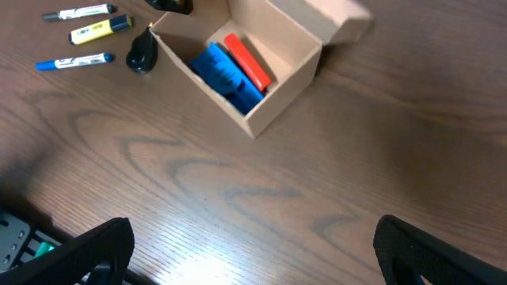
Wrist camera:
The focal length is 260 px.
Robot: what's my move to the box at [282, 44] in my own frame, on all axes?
4.5 cm to the right / 4.3 cm up / 34.7 cm forward
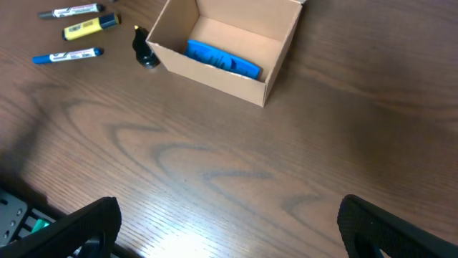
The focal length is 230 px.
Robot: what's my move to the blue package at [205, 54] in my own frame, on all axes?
4.0 cm to the left / 1.9 cm up / 35.9 cm forward
